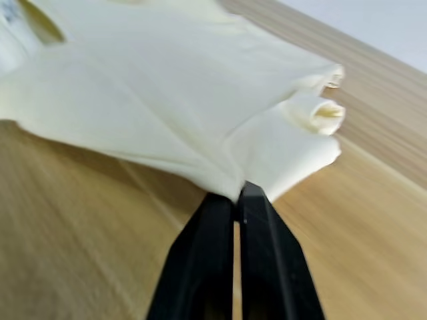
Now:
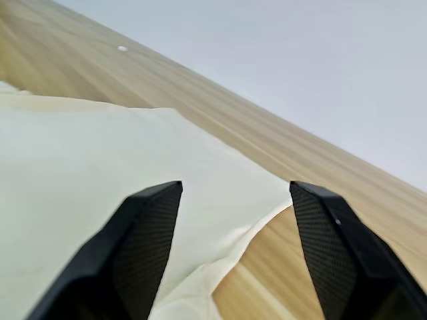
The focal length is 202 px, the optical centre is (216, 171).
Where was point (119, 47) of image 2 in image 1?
out of view
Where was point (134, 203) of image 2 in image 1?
on the gripper
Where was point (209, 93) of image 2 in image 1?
out of view
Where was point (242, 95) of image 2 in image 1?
out of view
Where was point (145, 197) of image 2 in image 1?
on the gripper
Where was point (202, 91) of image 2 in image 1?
out of view
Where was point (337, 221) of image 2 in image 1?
on the gripper
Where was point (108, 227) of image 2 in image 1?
on the gripper
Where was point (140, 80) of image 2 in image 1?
out of view
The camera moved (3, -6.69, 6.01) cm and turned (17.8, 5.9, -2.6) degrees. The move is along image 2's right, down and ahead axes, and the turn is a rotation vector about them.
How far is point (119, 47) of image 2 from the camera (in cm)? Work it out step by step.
Same point in image 1: out of view, so can't triangulate
Depth by eye: about 60.9 cm
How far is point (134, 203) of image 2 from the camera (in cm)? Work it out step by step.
Same point in image 1: it moves with the camera, so can't triangulate
Depth by eye: about 6.9 cm
